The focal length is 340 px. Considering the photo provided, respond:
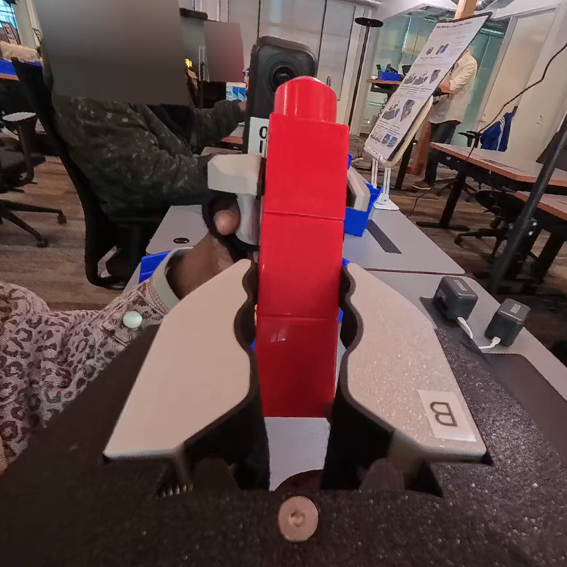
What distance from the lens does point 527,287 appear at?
222.6 centimetres

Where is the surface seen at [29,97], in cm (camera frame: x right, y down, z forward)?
(-63.8, -47.2, 90.2)

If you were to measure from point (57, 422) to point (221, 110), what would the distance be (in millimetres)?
1428

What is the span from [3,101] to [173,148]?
2.782 meters

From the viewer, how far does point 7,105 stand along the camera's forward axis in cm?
281.0

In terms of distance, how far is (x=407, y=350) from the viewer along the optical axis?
83mm

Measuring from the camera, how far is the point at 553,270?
2.646 meters

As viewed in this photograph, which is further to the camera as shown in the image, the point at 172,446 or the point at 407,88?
the point at 407,88

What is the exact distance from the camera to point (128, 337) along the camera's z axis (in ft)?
0.978

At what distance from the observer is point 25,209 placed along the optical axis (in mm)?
2238

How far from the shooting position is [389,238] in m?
0.952

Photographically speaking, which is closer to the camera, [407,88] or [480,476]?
[480,476]

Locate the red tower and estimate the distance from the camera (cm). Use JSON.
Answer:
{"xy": [302, 254], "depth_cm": 12.3}

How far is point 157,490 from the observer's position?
2.30 inches

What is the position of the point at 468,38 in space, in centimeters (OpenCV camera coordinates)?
(52.4, -68.9, 92.0)

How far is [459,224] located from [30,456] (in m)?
3.950

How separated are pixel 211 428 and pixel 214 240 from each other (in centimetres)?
20.3
